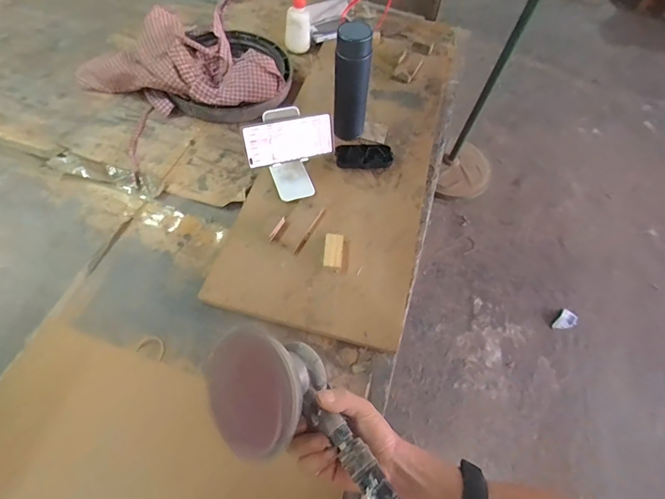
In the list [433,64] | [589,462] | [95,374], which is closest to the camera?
[95,374]

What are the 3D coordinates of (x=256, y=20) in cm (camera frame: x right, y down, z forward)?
(-21.4, -64.3, 104.0)

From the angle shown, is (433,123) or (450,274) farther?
(450,274)

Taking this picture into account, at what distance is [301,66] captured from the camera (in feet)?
3.039

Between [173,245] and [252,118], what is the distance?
33.4 centimetres

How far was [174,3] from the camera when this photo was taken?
1.037m

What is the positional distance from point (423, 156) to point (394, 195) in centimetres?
13.6

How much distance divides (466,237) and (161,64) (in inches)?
54.78

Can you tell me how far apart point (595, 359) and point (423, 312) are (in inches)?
27.81

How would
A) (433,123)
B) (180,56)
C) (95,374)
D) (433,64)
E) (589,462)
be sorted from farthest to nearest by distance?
(589,462) → (433,64) → (433,123) → (180,56) → (95,374)

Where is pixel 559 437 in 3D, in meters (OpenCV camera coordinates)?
(0.788, 0.651, 1.282)

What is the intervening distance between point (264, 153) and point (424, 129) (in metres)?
0.368

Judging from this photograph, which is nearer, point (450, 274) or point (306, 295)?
point (306, 295)

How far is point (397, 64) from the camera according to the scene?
92.0 centimetres

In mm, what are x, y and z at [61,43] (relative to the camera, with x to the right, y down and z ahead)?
(-658, -499, 897)

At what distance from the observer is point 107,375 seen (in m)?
0.515

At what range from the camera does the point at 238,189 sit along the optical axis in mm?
704

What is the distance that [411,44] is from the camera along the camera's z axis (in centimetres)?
98.6

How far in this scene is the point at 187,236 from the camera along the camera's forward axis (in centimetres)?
65.0

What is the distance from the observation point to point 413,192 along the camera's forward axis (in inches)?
29.22

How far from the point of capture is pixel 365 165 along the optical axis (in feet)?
2.353

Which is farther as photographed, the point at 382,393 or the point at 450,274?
the point at 450,274

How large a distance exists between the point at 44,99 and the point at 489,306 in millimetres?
1594
